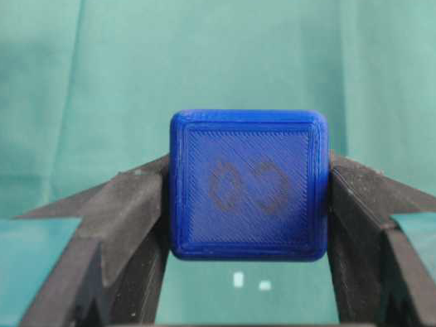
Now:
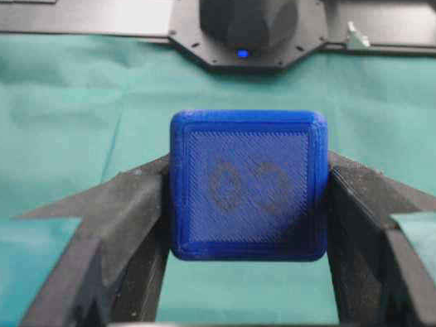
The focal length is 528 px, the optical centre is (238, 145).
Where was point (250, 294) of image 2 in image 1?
hidden
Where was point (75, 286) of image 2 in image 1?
on the gripper
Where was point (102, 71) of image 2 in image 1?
out of view
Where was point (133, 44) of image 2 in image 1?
out of view
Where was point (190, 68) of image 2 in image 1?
out of view
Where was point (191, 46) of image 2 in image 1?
out of view
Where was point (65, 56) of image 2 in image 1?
out of view
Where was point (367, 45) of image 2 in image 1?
out of view
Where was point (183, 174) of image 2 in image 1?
moved
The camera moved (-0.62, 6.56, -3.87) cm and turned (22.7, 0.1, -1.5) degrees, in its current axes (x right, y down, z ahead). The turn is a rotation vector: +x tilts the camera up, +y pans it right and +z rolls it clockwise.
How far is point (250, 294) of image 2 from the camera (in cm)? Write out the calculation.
Same point in image 1: hidden, so can't triangulate
Depth by eye ≈ 43.9 cm
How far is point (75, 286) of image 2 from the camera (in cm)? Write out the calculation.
Same point in image 1: it moves with the camera, so can't triangulate
Depth by eye ≈ 8.8 cm
